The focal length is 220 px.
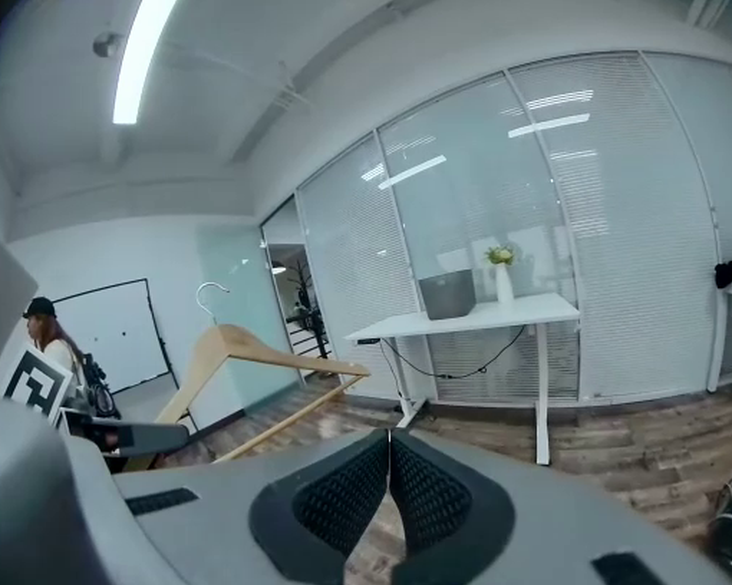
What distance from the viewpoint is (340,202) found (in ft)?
6.604

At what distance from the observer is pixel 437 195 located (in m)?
1.467

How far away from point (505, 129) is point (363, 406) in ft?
8.268

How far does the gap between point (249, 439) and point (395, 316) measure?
5.982ft

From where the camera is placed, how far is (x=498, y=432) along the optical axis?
105.2cm

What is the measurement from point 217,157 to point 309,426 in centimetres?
362.6

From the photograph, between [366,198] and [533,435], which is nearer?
[533,435]

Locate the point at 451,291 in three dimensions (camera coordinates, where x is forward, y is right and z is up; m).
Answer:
(1.061, 0.436, 0.009)

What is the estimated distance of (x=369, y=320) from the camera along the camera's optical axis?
6.401ft

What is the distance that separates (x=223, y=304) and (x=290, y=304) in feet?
2.964

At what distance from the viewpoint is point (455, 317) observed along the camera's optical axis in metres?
1.074

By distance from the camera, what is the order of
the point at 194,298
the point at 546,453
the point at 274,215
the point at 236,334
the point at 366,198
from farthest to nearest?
the point at 274,215
the point at 194,298
the point at 366,198
the point at 546,453
the point at 236,334

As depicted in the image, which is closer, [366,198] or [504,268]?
[504,268]

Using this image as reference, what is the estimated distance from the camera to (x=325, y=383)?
274.0cm

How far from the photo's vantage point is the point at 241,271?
265.3cm

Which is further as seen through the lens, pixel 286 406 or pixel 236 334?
pixel 286 406

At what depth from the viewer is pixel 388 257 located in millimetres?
1760

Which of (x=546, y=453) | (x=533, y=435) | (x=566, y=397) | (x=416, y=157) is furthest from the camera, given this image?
(x=416, y=157)

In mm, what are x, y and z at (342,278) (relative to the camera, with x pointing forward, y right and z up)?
(2097, -228, 132)

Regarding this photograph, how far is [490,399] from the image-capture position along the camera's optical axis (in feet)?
4.399

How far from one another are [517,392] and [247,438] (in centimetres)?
241.9

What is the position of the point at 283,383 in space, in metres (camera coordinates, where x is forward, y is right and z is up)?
(2.673, -1.120, -1.184)

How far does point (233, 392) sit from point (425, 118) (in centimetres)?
328.0
